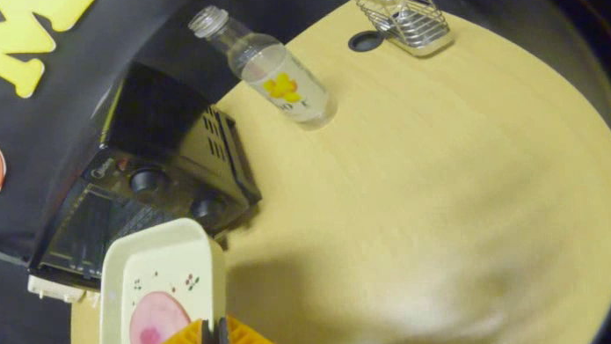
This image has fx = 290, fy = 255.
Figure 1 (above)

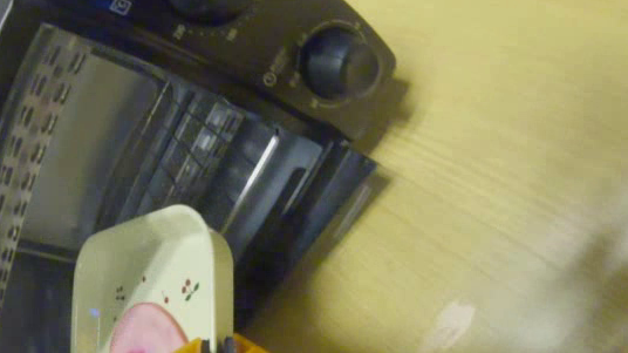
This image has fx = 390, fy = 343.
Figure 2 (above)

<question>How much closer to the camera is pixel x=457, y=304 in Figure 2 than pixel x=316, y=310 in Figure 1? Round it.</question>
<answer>7 cm.</answer>
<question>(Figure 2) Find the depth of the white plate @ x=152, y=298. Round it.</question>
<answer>17 cm.</answer>
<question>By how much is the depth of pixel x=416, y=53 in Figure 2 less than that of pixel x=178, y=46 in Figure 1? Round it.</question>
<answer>28 cm.</answer>
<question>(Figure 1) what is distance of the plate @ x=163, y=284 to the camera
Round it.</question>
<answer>16 cm.</answer>
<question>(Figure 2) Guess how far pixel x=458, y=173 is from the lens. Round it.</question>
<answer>18 cm.</answer>
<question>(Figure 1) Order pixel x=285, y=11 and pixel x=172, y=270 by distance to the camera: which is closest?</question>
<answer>Pixel x=172, y=270.</answer>
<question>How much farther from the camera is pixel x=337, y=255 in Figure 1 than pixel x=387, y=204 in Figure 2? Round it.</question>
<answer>4 cm.</answer>
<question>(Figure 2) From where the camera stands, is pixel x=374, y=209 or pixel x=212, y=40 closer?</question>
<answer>Pixel x=212, y=40.</answer>
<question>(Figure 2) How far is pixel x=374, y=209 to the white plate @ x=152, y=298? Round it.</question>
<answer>13 cm.</answer>
